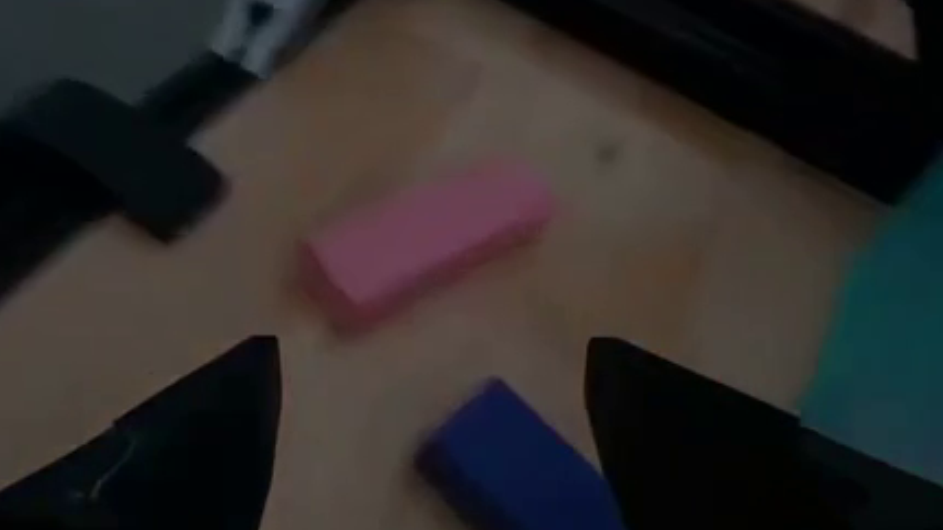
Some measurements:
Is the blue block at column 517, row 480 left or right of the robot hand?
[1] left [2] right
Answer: 2
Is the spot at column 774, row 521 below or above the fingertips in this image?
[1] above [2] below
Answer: 2
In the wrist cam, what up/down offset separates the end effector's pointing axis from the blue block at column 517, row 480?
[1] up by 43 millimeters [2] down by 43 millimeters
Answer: 2
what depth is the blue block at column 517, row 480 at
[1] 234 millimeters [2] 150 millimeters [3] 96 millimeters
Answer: 2
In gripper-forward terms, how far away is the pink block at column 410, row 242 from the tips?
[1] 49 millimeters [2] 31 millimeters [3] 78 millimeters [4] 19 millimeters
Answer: 3
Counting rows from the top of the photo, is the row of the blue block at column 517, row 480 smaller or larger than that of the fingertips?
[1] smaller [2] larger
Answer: 2
